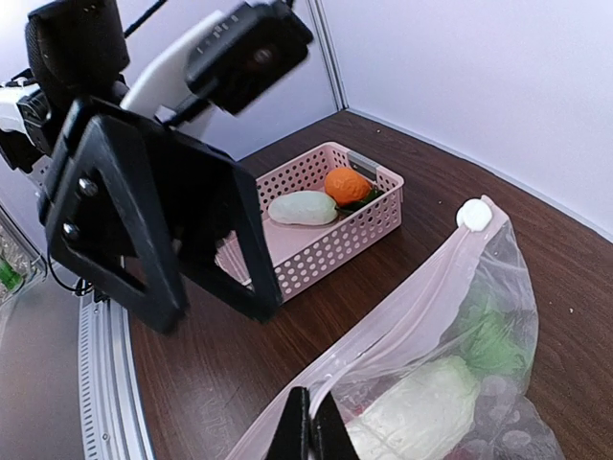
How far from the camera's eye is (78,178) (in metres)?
0.102

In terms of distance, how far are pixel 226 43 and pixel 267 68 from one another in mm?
23

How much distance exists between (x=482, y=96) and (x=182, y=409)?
69.4 centimetres

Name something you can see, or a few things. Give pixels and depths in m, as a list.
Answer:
- pink basket (368,225): 0.462 m

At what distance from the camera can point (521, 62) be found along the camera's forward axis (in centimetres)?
39.3

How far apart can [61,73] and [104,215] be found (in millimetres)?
105

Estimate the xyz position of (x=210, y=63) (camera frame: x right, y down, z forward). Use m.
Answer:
(-0.041, -0.066, 0.115)

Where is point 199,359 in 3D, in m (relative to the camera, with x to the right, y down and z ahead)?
(-0.157, 0.186, 0.415)

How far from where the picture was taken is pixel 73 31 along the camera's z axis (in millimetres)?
120

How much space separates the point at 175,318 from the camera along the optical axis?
0.091m

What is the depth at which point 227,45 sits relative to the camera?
4.37 inches

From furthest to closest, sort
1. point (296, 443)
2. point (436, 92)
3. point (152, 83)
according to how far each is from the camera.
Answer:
1. point (436, 92)
2. point (152, 83)
3. point (296, 443)

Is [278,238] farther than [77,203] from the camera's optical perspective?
Yes

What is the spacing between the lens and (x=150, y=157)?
0.129 meters

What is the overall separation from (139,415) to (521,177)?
2.433 feet

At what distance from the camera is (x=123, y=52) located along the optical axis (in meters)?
0.155

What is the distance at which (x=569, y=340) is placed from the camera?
286 mm

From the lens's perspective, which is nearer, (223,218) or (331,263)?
(223,218)
